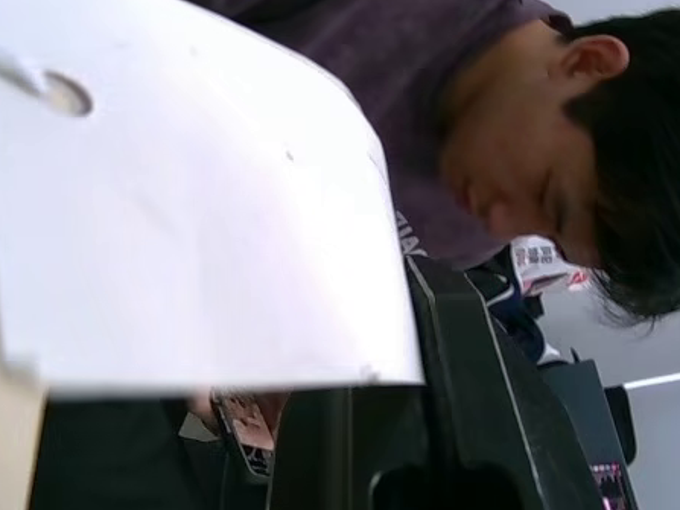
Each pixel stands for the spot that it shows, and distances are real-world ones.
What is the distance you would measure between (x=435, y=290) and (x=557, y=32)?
1.606 ft

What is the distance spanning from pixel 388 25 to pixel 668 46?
0.205 meters

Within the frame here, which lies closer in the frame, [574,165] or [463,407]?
[463,407]

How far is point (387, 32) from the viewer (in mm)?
476

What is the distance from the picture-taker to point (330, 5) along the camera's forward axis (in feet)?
1.492

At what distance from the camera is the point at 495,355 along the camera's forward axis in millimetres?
65

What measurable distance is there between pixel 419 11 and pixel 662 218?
0.240 metres

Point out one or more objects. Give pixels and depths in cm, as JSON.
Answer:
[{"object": "person", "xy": [476, 57], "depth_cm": 49.9}]

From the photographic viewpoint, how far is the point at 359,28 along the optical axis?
469 mm

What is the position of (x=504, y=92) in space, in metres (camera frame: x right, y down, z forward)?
(0.133, -0.132, 0.480)

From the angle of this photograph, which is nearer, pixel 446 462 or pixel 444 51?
pixel 446 462

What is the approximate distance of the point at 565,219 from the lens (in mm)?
447

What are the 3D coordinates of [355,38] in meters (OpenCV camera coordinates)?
(0.012, -0.173, 0.474)

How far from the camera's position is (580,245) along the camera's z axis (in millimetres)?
444

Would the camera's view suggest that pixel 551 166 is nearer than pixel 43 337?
No

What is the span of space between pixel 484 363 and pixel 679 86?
410 mm

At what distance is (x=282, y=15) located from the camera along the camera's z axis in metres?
0.462

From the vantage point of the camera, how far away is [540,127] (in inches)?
17.75
